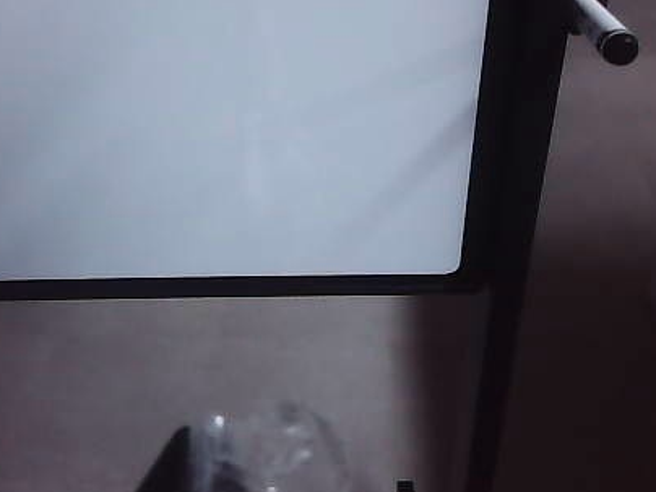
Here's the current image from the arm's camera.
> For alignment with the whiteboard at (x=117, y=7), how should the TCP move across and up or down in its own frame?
7.6 centimeters left, then 5.4 centimeters down.
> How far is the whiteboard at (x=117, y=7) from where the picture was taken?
37.9 centimeters.
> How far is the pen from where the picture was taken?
34.0 centimeters.
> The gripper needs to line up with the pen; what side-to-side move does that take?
15.6 centimeters right.
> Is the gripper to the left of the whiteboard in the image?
No.
